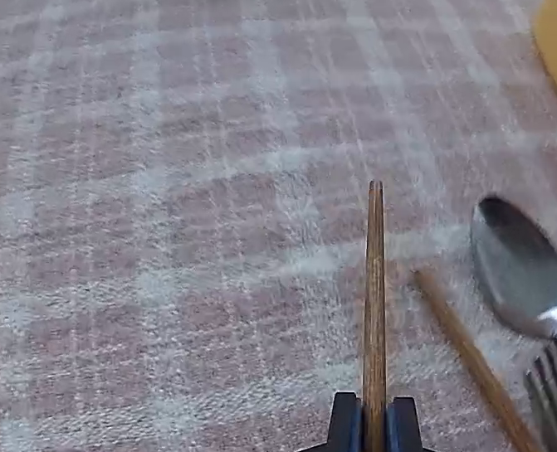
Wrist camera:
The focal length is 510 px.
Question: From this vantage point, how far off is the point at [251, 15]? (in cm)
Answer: I'd say 22.3 centimetres.

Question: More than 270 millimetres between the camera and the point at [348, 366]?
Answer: No.

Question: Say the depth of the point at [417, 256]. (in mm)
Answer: Close to 162 millimetres.

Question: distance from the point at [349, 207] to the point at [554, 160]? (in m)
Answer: I'd say 0.095 metres.

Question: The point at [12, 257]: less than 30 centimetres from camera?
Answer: Yes.

